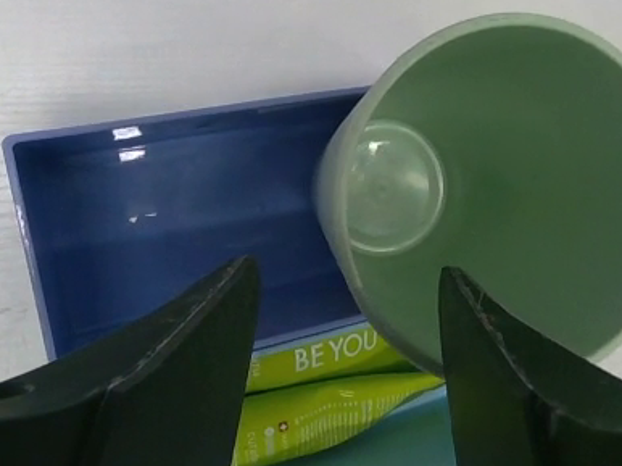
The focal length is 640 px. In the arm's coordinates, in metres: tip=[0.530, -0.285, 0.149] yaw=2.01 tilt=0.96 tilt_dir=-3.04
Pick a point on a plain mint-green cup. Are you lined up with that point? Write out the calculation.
Plain mint-green cup: pixel (508, 155)
Where the gripper would land if lowered vertically: (346, 276)
Error right in the image ~ 0.068 m
Error up in the image ~ 0.033 m
Image right, in the arm's axes = (cos(yaw), sin(yaw)) = (cos(2.01), sin(2.01)) = (-0.425, 0.905)
Image up, in the arm's axes = (-sin(yaw), cos(yaw)) = (-0.905, -0.425)
Move = error right * image right + error up * image up = 0.068 * (-0.425, 0.905) + 0.033 * (-0.905, -0.425) = (-0.059, 0.048) m
New position = tip + move = (0.530, -0.285) + (-0.059, 0.048) = (0.471, -0.237) m
Distance to move = sqrt((-0.059)**2 + 0.048**2) = 0.076 m
Lined up (within 0.02 m)? 0.076 >= 0.02, so no
